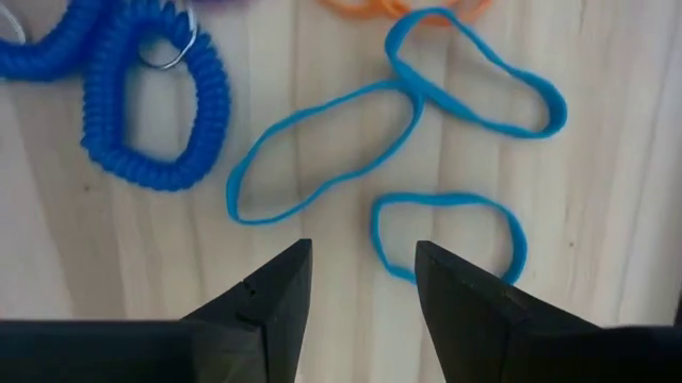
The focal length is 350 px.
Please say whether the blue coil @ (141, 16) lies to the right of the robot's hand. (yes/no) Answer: no
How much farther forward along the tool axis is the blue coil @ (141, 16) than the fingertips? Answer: 0.6 in.
